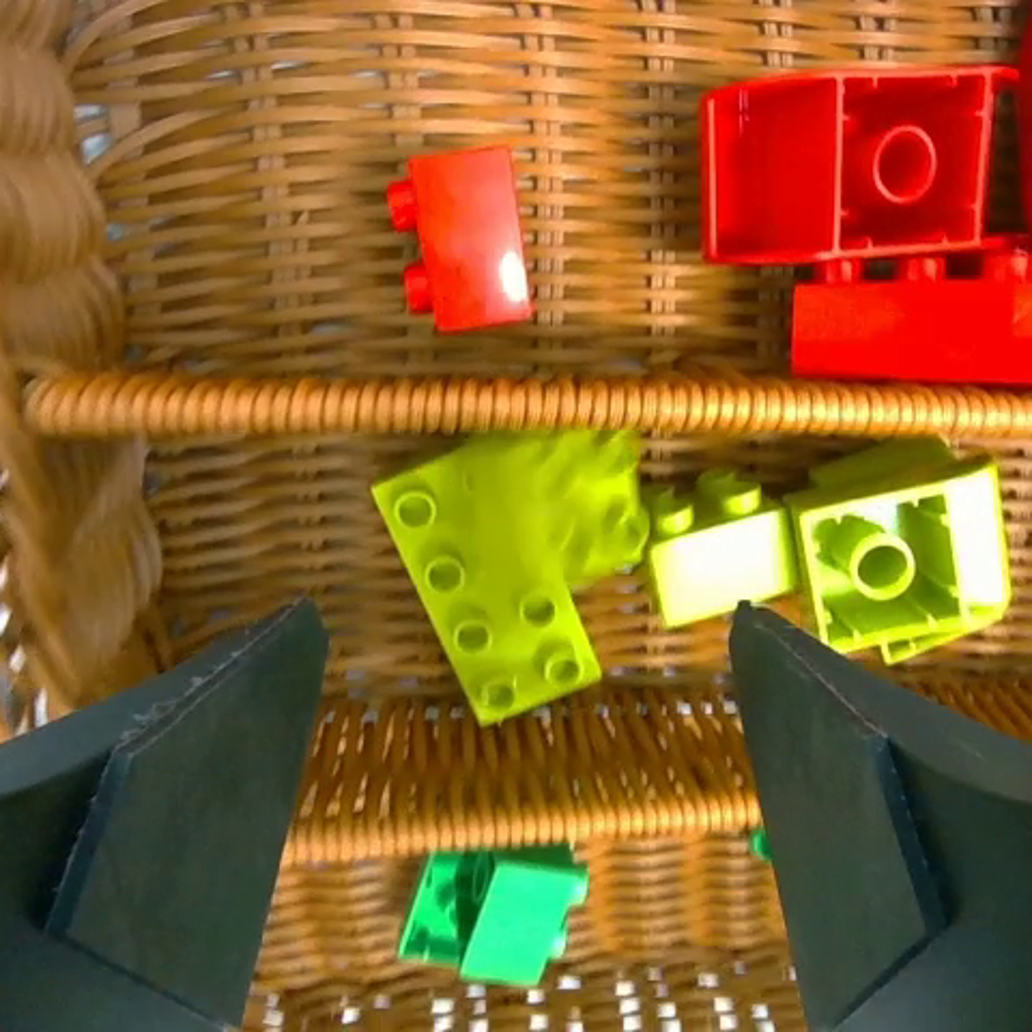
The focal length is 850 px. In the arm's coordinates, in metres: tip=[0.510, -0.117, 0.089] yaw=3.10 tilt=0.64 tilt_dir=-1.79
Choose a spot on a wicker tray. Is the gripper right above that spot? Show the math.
Wicker tray: pixel (164, 267)
Where the gripper would land: (508, 555)
Offset right in the image ≈ -0.072 m
Offset up in the image ≈ 0.063 m
Image right, in the arm's axes = (cos(yaw), sin(yaw)) = (cos(3.10), sin(3.10)) = (-0.999, 0.042)
Image up, in the arm's axes = (-sin(yaw), cos(yaw)) = (-0.042, -0.999)
Move = offset right × image right + offset up × image up = -0.072 × (-0.999, 0.042) + 0.063 × (-0.042, -0.999) = (0.069, -0.066) m
Target = tip + move = (0.510, -0.117) + (0.069, -0.066) = (0.579, -0.183) m
Length of the move = √(0.069² + (-0.066)²) = 0.095 m
Lined up (within 0.02 m)? 0.095 ≥ 0.02, so no
